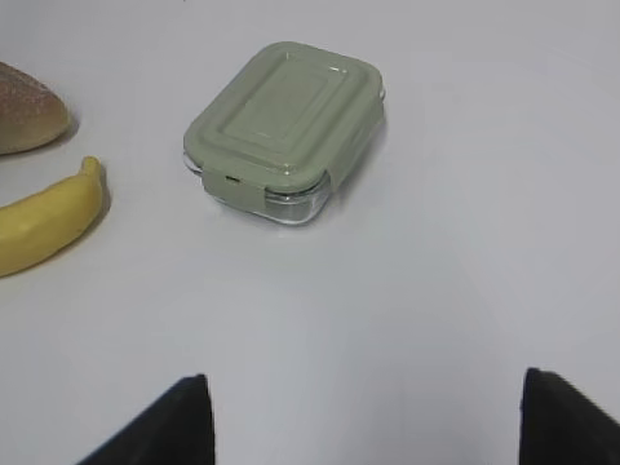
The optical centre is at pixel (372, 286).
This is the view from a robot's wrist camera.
Q1. Please determine the vector pointing from the gripper's fingertips to the bread, with components in mm along the camera axes (x right, y down, z forward).
A1. [-254, -147, 328]

Q2. What is the position of the banana relative to the gripper's fingertip point, as x, y, z in mm with camera axes x right, y down, z forward?
A2. [-227, -53, 271]

